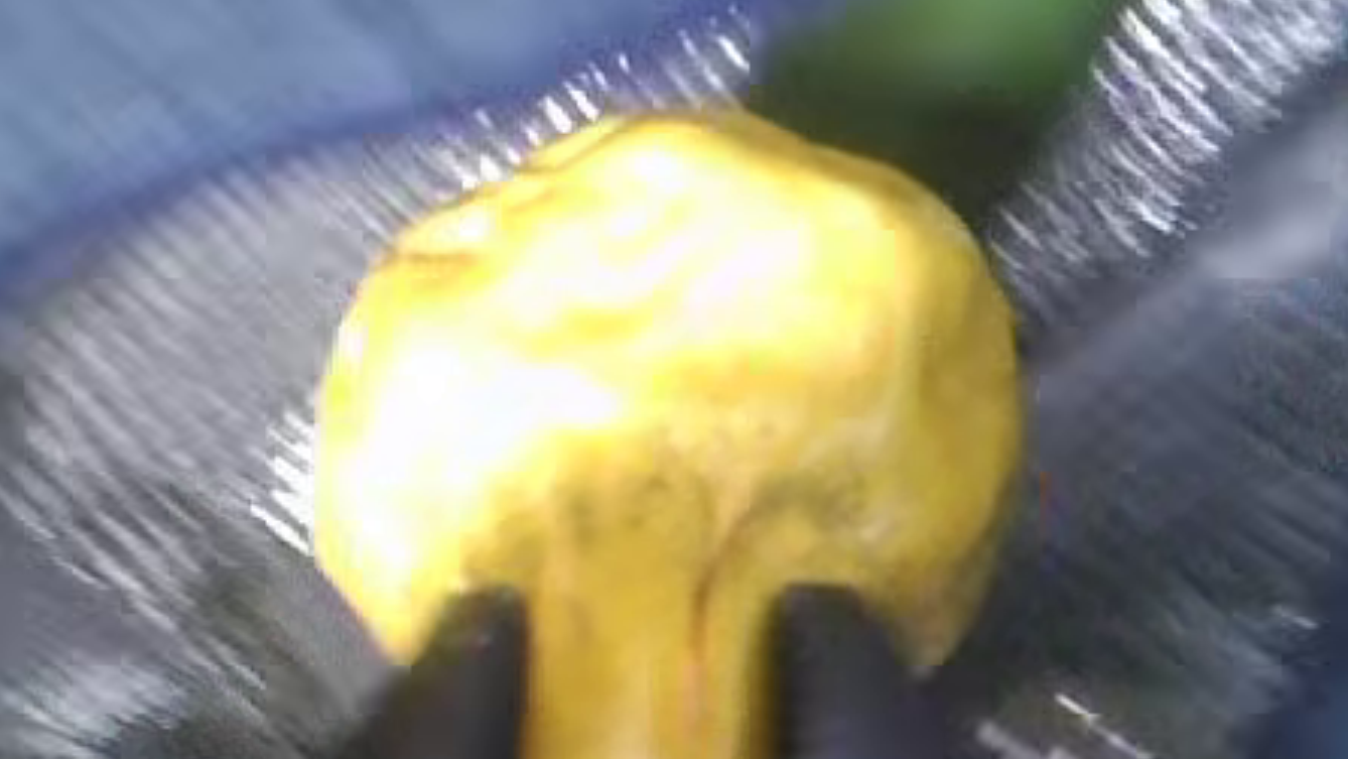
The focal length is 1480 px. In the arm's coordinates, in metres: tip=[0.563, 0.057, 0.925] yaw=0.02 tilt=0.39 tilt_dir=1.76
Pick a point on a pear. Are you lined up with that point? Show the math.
Pear: at (669, 427)
Spot straight below the gripper: (645, 680)
Gap right in the picture ≈ 0.002 m
Gap up in the picture ≈ 0.021 m
Picture right, in the arm's axes = (cos(yaw), sin(yaw)) = (cos(0.02), sin(0.02)) = (1.000, 0.020)
Picture up, in the arm's axes = (-sin(yaw), cos(yaw)) = (-0.020, 1.000)
Move = gap right × picture right + gap up × picture up = 0.002 × (1.000, 0.020) + 0.021 × (-0.020, 1.000) = (0.002, 0.021) m
Goal = tip + move = (0.563, 0.057) + (0.002, 0.021) = (0.565, 0.078) m
Distance to move = √(0.002² + 0.021²) = 0.021 m
Lined up (within 0.02 m)? 0.021 ≥ 0.02, so no
